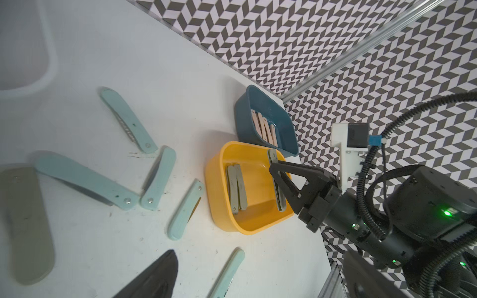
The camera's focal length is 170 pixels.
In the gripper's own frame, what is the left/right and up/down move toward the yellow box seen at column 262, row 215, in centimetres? right by 2.4 and down by 21.0
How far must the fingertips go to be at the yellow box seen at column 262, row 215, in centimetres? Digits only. 32.3
